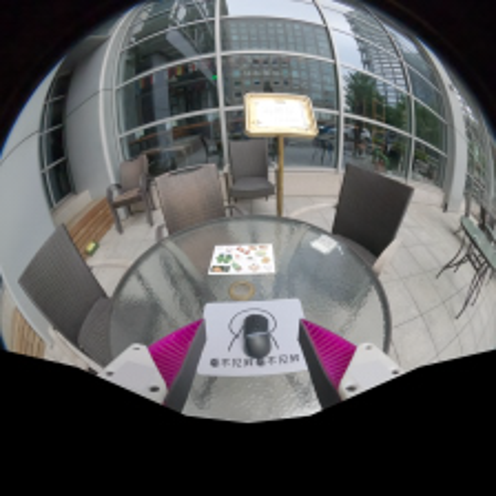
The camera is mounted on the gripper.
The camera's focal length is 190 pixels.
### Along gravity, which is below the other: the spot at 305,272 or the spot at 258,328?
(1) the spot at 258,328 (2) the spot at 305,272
2

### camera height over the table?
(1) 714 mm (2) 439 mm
2

